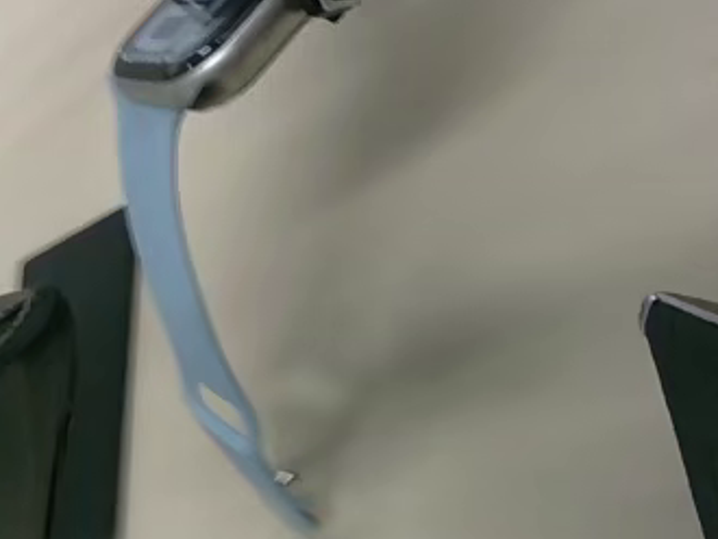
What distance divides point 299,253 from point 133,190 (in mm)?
65

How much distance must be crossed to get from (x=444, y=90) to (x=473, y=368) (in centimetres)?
6.0

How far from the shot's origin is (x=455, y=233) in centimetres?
16.5

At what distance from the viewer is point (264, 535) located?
0.558 ft

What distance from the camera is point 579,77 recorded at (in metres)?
0.159

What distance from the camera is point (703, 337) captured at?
9.2 centimetres

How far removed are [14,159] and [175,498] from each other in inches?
6.57

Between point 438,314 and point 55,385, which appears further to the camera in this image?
point 438,314

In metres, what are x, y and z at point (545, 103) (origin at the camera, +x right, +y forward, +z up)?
(0.034, 0.162, 0.031)

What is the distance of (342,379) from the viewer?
172mm

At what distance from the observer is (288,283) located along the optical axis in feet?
0.622

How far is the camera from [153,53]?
0.116m

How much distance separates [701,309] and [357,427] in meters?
0.085

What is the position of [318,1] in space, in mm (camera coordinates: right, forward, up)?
(-5, 106, 33)

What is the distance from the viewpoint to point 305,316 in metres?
0.183

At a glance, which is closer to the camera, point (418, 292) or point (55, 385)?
point (55, 385)

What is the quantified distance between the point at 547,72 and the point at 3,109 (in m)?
0.235

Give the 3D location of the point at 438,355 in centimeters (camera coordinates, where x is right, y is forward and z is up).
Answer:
(1.4, 15.9, -1.6)

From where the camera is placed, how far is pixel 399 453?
0.157 metres

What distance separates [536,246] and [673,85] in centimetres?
3.5
